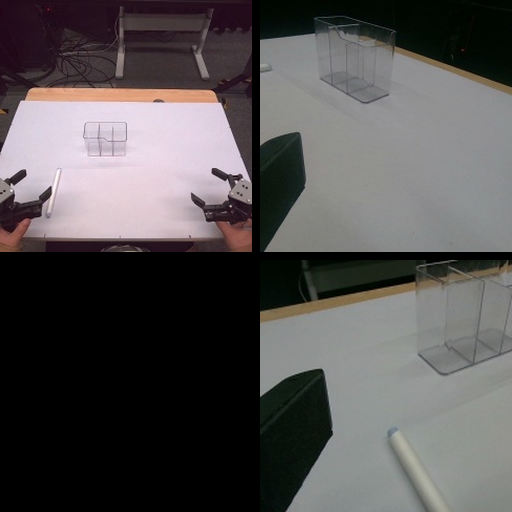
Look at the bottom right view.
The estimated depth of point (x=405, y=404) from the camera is 27 cm.
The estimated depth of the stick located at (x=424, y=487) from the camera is 19 cm.
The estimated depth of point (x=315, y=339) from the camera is 40 cm.
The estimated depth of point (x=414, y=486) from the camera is 20 cm.
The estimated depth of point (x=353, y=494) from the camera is 20 cm.
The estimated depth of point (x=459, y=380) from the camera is 29 cm.
